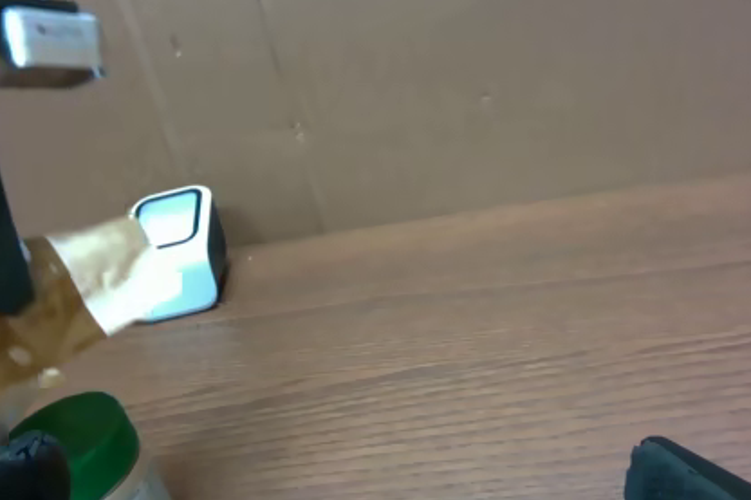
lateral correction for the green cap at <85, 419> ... left
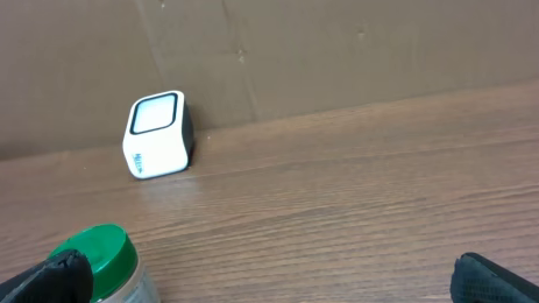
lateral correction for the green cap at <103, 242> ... left
